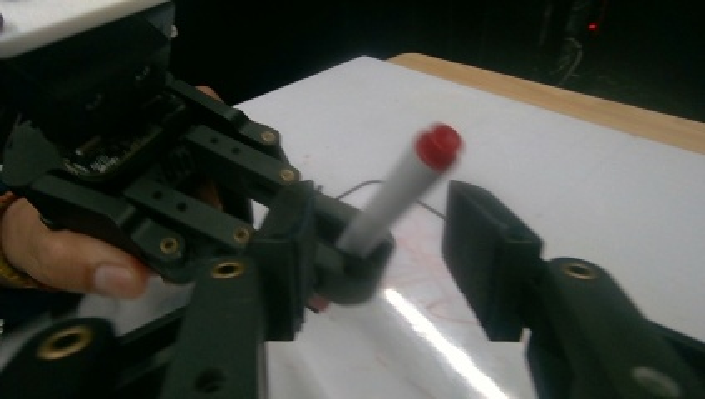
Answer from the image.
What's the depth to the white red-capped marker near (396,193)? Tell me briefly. 8.7 centimeters from the camera.
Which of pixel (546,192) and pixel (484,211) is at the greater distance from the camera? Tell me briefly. pixel (546,192)
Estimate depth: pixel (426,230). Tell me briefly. 26.0 centimeters.
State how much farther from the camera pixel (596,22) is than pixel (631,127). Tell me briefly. Roughly 120.8 centimeters farther from the camera.
